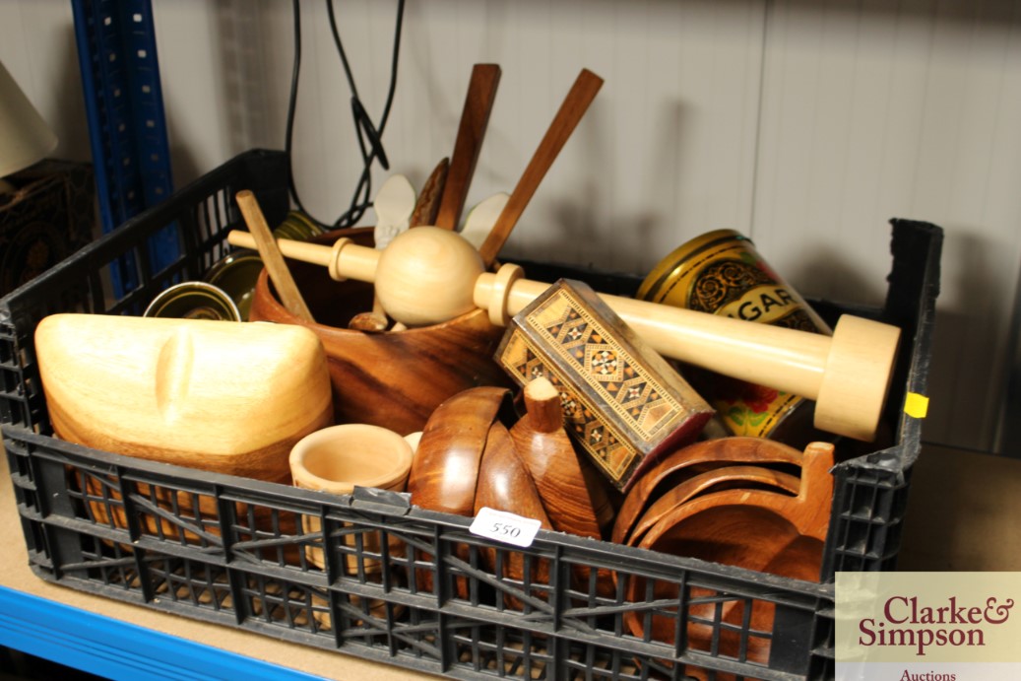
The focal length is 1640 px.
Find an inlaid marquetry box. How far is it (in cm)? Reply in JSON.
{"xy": [603, 379], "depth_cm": 97.9}
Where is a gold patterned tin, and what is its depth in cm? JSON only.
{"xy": [745, 299], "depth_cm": 107.2}
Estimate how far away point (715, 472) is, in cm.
91.2
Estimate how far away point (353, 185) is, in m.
1.372
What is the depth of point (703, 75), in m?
1.222
